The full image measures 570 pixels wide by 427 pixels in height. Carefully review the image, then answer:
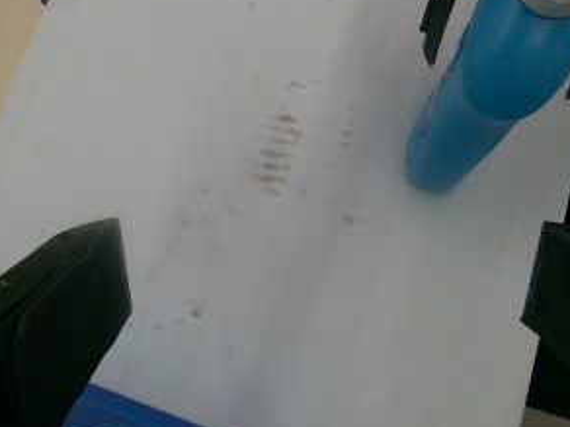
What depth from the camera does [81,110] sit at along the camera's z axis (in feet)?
1.27

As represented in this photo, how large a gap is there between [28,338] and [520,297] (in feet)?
1.13

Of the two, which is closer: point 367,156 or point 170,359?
point 170,359

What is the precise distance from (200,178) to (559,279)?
0.31 m

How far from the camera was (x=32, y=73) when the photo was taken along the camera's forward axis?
401mm

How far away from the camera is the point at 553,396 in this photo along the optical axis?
1.417ft

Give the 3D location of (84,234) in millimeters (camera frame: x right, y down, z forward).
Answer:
(-39, 4, 82)

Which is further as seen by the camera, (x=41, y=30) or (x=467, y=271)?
(x=41, y=30)

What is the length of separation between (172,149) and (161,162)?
1.6 centimetres

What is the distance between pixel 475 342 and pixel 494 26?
0.746ft

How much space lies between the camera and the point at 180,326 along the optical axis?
0.34 metres

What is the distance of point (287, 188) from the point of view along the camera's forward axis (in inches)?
14.05

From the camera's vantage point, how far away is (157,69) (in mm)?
391

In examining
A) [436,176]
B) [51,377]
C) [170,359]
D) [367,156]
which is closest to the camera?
[51,377]

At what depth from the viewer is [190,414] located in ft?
1.06

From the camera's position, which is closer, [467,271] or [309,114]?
[467,271]

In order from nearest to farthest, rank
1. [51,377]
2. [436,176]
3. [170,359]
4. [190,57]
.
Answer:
[51,377], [436,176], [170,359], [190,57]

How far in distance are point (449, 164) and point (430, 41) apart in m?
0.08

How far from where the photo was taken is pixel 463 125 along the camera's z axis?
0.23 metres

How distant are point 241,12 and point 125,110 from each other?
14.0 centimetres

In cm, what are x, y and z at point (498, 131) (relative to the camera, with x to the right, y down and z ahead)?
(11.5, -4.4, 22.8)

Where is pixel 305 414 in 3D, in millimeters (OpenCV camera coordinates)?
(15, 152, 318)

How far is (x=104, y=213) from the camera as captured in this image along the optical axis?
365 mm
